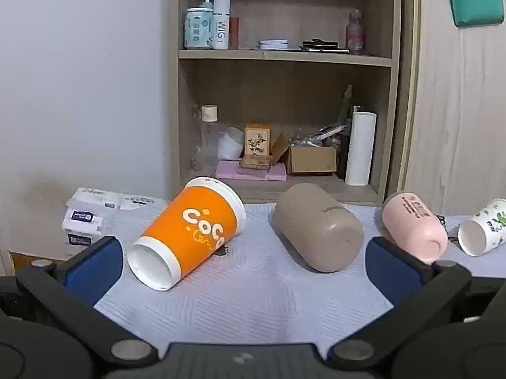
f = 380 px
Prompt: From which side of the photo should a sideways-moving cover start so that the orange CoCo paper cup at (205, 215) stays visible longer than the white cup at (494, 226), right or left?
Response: Right

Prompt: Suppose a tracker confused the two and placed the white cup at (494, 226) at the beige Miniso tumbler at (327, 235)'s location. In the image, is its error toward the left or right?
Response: Left

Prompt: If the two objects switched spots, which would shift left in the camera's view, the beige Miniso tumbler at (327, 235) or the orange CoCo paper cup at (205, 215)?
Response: The beige Miniso tumbler

